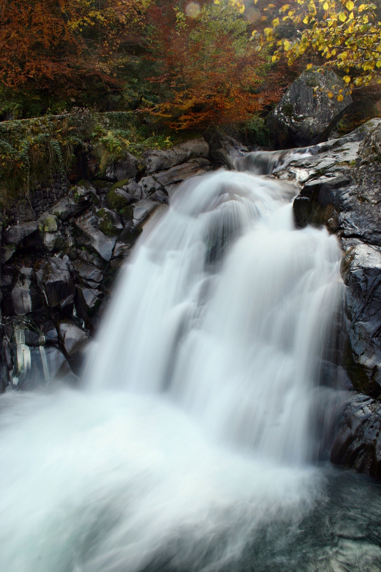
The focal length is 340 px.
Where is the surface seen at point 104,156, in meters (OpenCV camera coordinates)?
(-2.22, -3.33, 8.70)

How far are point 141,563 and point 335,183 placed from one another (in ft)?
20.9

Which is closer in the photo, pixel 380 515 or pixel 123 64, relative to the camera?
pixel 380 515

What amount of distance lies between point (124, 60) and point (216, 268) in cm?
1027

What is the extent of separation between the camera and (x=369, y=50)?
4836 millimetres

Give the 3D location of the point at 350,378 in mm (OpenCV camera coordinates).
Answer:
(2135, 1240, 4523)

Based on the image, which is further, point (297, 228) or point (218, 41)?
point (218, 41)

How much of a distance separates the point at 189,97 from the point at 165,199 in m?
4.34

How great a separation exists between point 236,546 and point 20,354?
5193mm

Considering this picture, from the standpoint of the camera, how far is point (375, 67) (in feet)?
40.5

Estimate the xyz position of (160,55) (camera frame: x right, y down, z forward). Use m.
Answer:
(-1.13, -8.83, 12.96)

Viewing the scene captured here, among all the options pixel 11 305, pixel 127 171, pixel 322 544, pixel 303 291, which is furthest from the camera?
pixel 127 171

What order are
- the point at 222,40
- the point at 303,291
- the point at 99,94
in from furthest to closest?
1. the point at 99,94
2. the point at 222,40
3. the point at 303,291

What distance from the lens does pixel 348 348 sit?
15.1 feet

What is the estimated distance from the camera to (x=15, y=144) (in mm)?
7836

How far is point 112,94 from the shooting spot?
13328mm

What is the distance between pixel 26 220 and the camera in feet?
25.1

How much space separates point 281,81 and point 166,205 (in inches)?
439

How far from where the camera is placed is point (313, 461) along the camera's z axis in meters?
4.57

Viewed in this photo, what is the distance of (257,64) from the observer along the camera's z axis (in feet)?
34.8

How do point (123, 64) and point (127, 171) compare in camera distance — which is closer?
point (127, 171)

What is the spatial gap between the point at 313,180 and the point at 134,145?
16.4ft

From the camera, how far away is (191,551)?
11.3 ft
